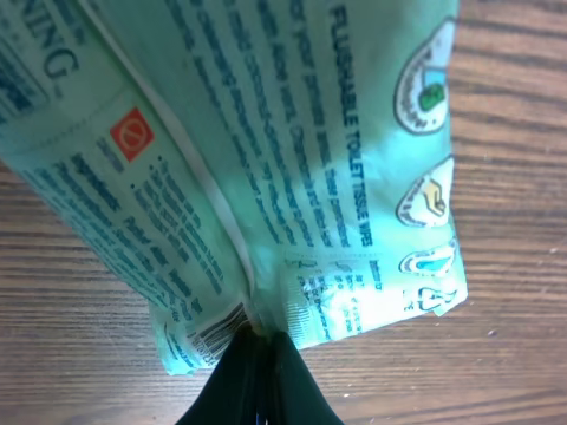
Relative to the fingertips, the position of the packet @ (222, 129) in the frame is higher.
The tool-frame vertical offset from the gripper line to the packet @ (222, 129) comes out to 55 mm up.
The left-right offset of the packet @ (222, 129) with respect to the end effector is 6 mm to the left.
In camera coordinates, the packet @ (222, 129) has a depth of 71 mm.
